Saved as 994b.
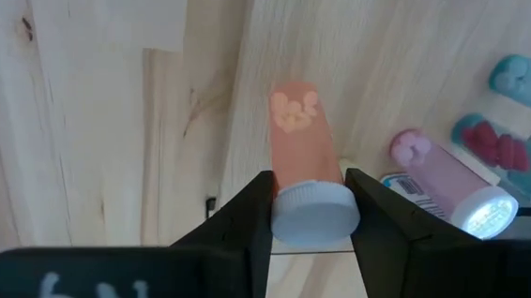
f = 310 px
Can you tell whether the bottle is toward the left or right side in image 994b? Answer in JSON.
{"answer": "right"}
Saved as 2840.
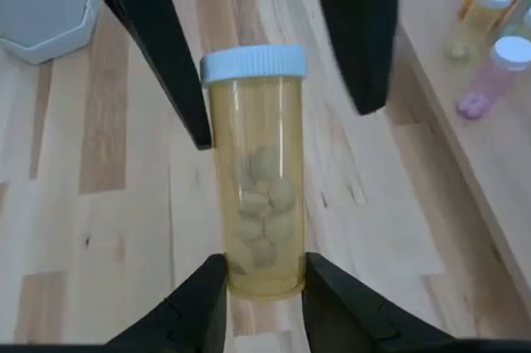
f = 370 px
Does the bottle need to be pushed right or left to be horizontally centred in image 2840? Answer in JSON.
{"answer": "left"}
